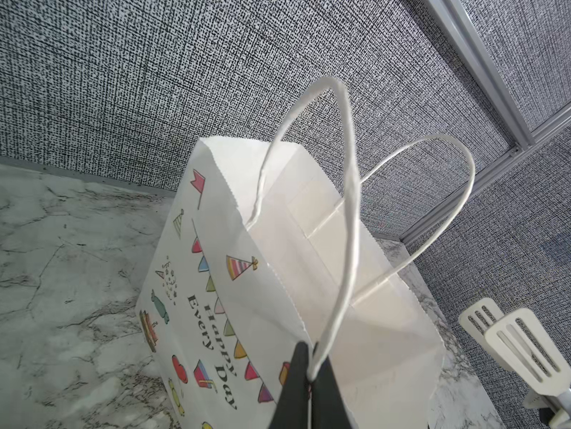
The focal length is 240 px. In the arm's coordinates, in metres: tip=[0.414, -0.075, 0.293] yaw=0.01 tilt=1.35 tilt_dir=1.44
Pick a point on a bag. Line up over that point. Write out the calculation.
Bag: pixel (238, 294)
Going straight down, the gripper lands at: (300, 355)
Offset right in the image ≈ -0.015 m
Offset up in the image ≈ 0.041 m
Image right, in the arm's axes = (cos(yaw), sin(yaw)) = (cos(0.01), sin(0.01)) = (1.000, 0.010)
Image up, in the arm's axes = (-sin(yaw), cos(yaw)) = (-0.010, 1.000)
Move = offset right × image right + offset up × image up = -0.015 × (1.000, 0.010) + 0.041 × (-0.010, 1.000) = (-0.015, 0.041) m
Target = tip + move = (0.414, -0.075) + (-0.015, 0.041) = (0.399, -0.034) m
Length of the move = √((-0.015)² + 0.041²) = 0.044 m
Lined up already (within 0.02 m)? 0.044 ≥ 0.02, so no
